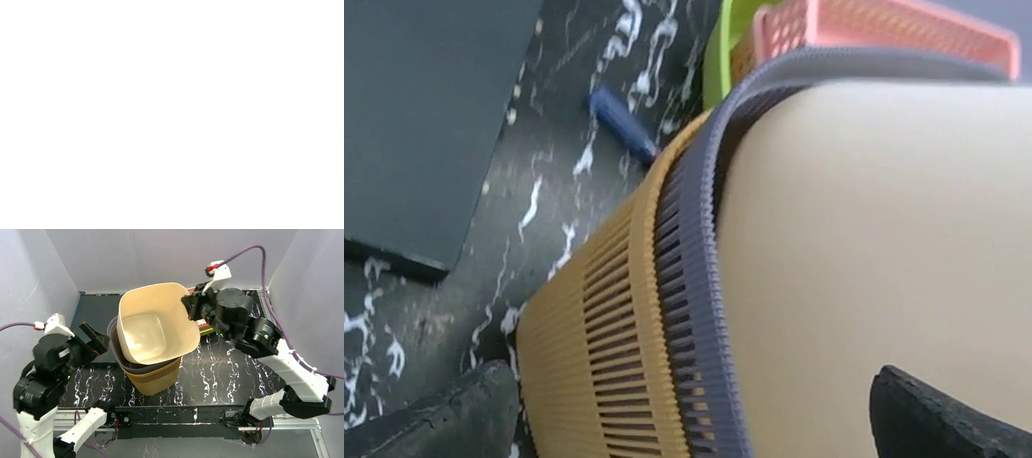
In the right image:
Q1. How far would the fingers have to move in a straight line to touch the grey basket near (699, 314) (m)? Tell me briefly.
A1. Something like 0.068 meters.

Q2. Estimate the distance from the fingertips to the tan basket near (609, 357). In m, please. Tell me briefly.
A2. Around 0.145 meters to the tan basket near (609, 357).

